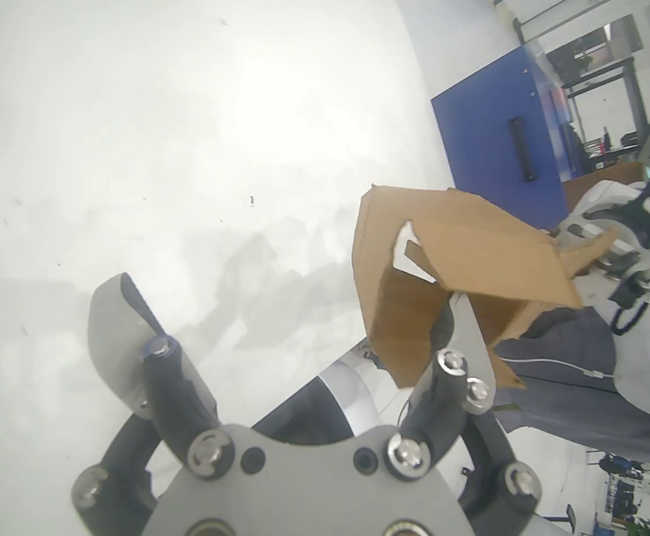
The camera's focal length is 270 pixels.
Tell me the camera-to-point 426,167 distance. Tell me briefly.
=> Around 21.8in.
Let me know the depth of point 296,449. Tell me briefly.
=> Maybe 2.3in.
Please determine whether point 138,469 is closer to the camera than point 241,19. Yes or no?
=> Yes
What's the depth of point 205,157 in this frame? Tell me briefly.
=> About 10.1in from the camera.
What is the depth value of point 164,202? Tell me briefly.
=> Point 164,202 sits about 9.0in away.
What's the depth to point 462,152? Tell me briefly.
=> Maybe 24.4in.
